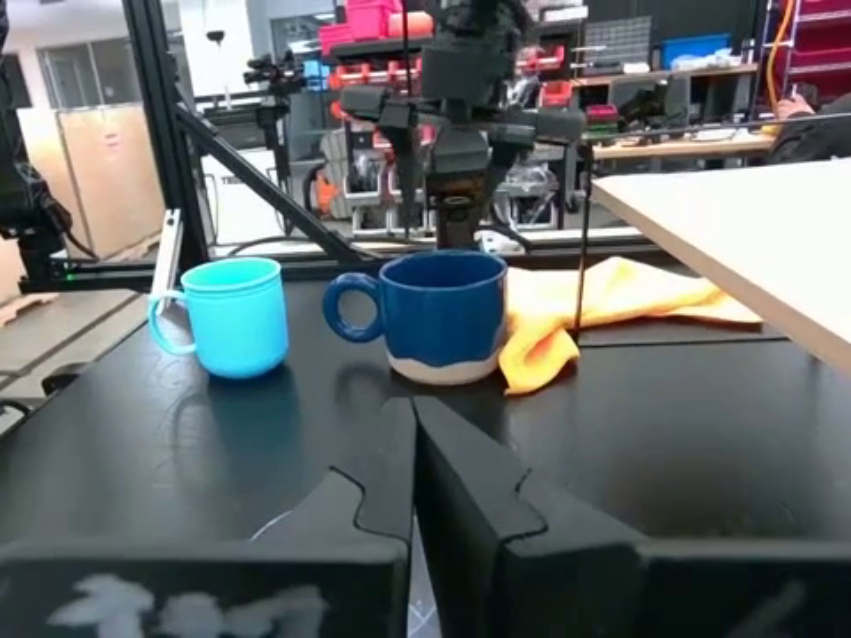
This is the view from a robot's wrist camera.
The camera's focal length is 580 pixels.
What does the dark blue mug at 435,291 measure across?
Options: 7.3 cm | 11.3 cm
11.3 cm
I'm curious how long the dark blue mug at 435,291 is.
Options: 29.6 cm | 16.2 cm
16.2 cm
I need to know which of the dark blue mug at 435,291 and the handle at 348,282 is farther from the camera.
Options: the dark blue mug | the handle
the handle
Find the depth of the yellow-orange cloth.
Options: 26.0 cm | 38.5 cm | 57.1 cm | 84.7 cm
57.1 cm
